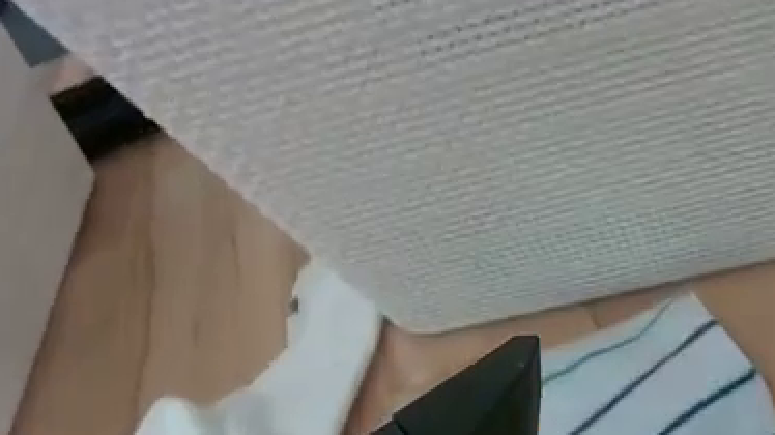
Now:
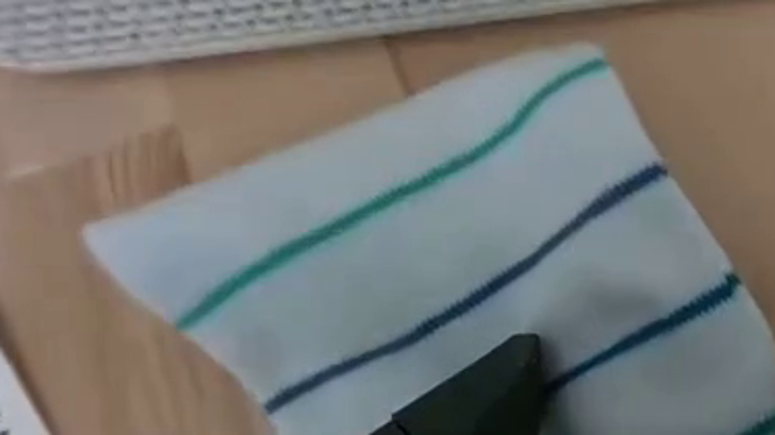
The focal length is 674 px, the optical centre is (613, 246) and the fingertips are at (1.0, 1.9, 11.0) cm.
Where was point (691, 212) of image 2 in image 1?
[729, 342]
